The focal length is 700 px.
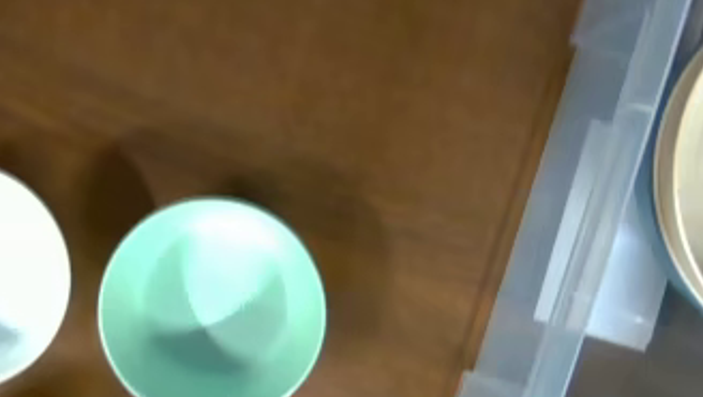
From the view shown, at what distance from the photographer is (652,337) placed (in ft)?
1.459

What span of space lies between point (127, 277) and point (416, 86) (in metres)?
0.203

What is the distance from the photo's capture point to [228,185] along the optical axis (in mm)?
409

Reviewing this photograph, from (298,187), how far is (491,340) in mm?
146

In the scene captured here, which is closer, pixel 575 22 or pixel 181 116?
pixel 181 116

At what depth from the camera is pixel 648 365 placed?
445mm

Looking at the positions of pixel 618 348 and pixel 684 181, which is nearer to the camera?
pixel 684 181

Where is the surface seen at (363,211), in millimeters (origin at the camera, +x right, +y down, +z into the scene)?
(6, 8, 420)

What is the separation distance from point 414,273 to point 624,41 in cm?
17.0

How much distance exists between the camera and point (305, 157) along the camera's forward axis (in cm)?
41.5

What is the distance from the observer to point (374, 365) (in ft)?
1.382

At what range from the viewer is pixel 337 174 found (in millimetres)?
418

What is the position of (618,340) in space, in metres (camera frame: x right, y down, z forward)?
(0.158, 0.085, 0.442)

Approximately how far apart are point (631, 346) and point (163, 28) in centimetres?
33.9

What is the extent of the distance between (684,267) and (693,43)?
0.145m

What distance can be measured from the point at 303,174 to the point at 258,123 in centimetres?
4.1

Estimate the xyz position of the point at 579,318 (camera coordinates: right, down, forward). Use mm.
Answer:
(90, 48, 294)

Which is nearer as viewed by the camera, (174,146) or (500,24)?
(174,146)

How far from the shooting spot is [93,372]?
0.397m

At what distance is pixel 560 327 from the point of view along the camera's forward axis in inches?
11.70

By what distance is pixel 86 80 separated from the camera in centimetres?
39.7
